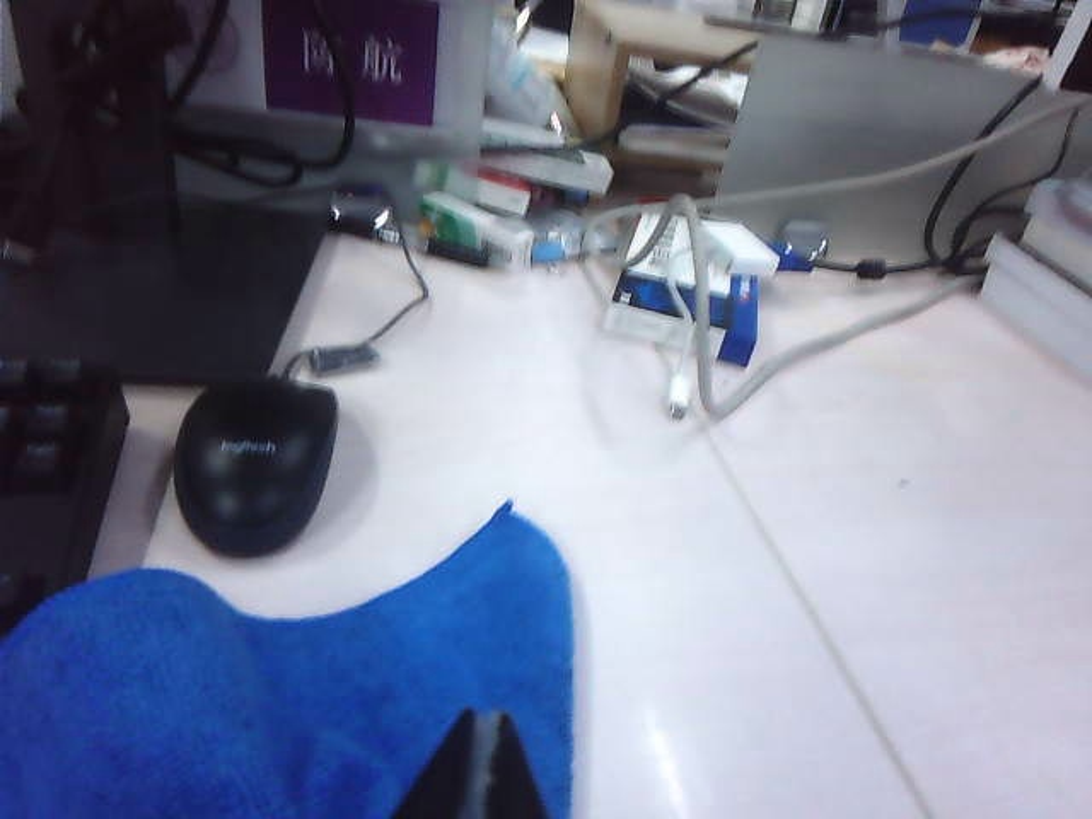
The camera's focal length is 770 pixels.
Would the black mouse make it through a 10 centimeters-wide passage? Reply YES or NO.
YES
Farther one, the black keyboard or the soft bright blue terry rag? Answer in a sentence.
Looking at the black keyboard and the soft bright blue terry rag, the one further back is the black keyboard.
Let me know the depth of the black mouse. Measure in centimeters. Answer in a sentence.
The black mouse appears at a camera distance of 31.6 centimeters.
